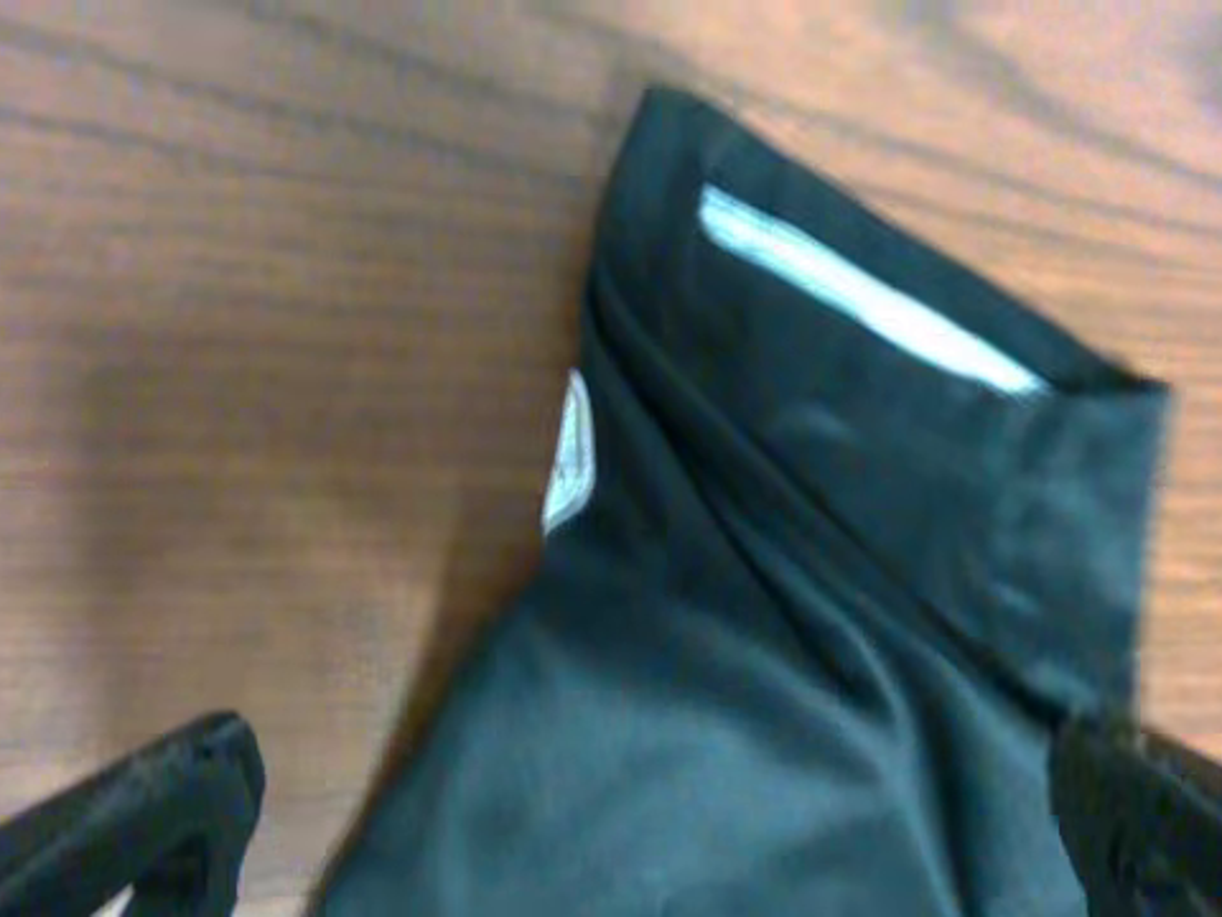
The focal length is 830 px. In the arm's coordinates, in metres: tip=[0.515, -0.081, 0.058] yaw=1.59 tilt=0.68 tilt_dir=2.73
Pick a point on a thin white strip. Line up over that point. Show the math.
Thin white strip: pixel (856, 294)
Where the gripper would land: (546, 688)
Offset right in the picture ≈ 0.066 m
Offset up in the picture ≈ 0.083 m
Picture right, in the arm's axes = (cos(yaw), sin(yaw)) = (cos(1.59), sin(1.59)) = (-0.019, 1.000)
Picture up, in the arm's axes = (-sin(yaw), cos(yaw)) = (-1.000, -0.019)
Move = offset right × picture right + offset up × picture up = 0.066 × (-0.019, 1.000) + 0.083 × (-1.000, -0.019) = (-0.084, 0.064) m
Goal = tip + move = (0.515, -0.081) + (-0.084, 0.064) = (0.431, -0.017) m
Length of the move = √((-0.084)² + 0.064²) = 0.106 m
Lined up already (within 0.02 m)? 0.106 ≥ 0.02, so no
